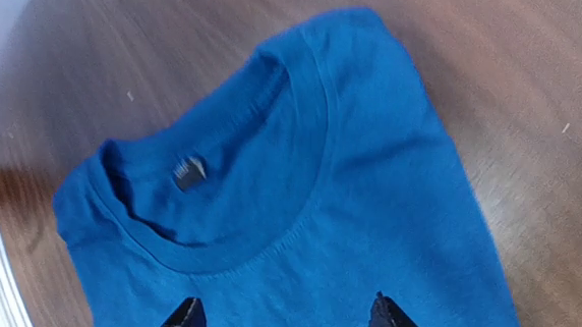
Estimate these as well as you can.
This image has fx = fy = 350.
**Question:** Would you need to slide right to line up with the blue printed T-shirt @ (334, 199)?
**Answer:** yes

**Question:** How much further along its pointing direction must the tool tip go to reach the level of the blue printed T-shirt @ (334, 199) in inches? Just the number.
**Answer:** 3.0

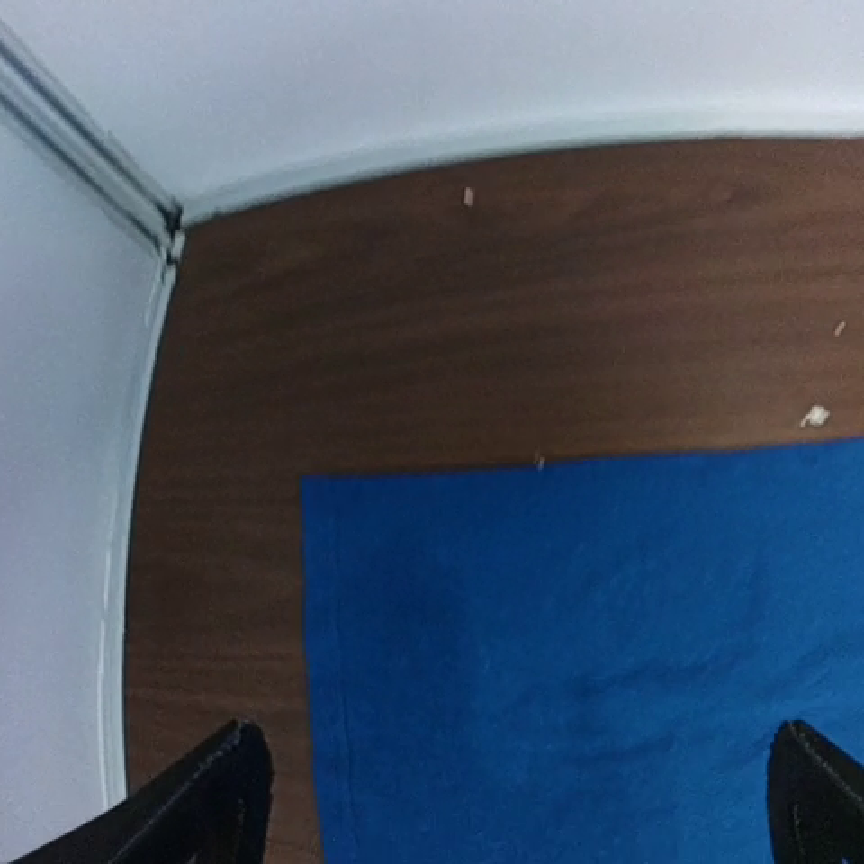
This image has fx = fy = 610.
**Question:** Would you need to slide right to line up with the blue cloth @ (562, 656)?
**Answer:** yes

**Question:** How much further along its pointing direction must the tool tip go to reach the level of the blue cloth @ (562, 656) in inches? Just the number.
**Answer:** 4.7

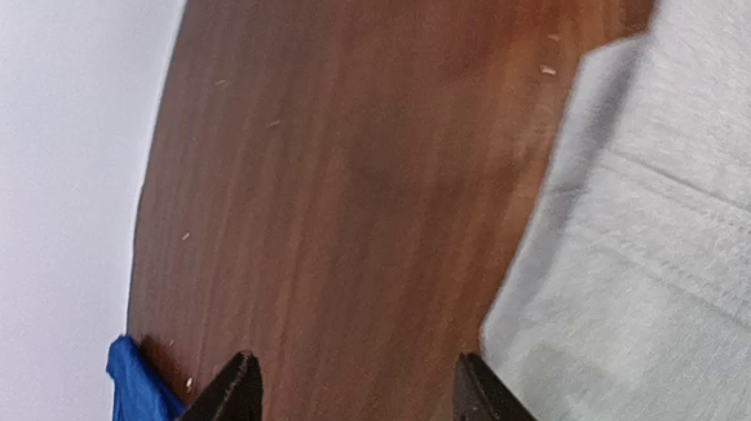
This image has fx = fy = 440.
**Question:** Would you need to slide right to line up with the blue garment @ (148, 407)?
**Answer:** no

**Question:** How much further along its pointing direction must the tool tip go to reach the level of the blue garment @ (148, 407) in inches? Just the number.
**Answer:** 5.7

